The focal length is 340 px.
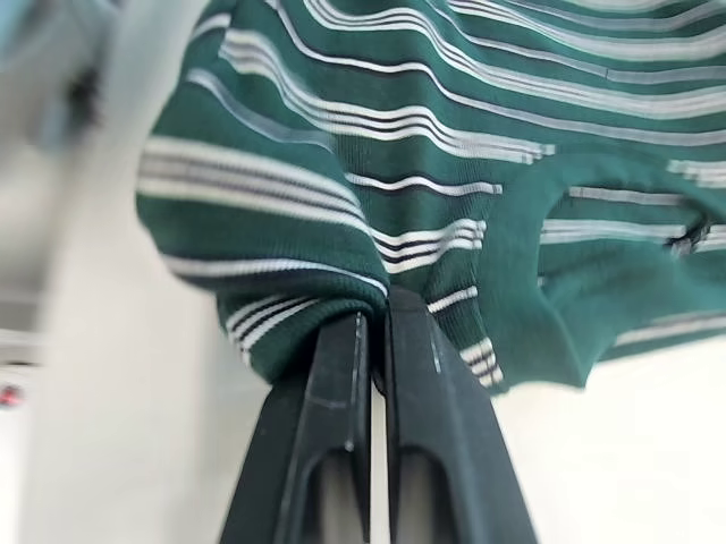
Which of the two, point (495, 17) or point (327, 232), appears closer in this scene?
point (327, 232)

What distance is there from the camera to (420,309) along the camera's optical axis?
0.240 feet

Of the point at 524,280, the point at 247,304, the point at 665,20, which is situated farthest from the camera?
the point at 665,20

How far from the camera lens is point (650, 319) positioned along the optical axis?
13.4cm

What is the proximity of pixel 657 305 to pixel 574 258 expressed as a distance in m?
0.04

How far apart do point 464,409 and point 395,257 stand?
6.3cm

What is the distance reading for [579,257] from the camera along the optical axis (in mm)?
131

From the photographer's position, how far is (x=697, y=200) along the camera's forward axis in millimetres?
147

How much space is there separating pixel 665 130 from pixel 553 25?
0.235ft

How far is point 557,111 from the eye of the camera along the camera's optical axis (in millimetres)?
153

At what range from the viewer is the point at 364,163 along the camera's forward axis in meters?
0.12

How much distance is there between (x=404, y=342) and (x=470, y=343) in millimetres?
49

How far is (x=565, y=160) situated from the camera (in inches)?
5.67

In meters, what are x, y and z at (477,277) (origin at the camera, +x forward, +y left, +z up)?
(0.114, -0.037, 0.003)

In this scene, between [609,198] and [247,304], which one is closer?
[247,304]

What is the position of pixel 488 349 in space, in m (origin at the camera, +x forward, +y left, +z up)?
(0.108, -0.038, -0.020)

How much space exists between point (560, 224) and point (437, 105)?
6.6 centimetres

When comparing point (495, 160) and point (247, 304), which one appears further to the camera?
point (495, 160)

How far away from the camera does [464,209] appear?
12.3cm

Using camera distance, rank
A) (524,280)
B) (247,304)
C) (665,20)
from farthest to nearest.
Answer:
(665,20), (524,280), (247,304)

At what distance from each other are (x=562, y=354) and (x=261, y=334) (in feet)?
0.32

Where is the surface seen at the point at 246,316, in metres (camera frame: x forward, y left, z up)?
(0.074, 0.026, -0.007)

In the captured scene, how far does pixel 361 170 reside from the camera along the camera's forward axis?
0.12 metres
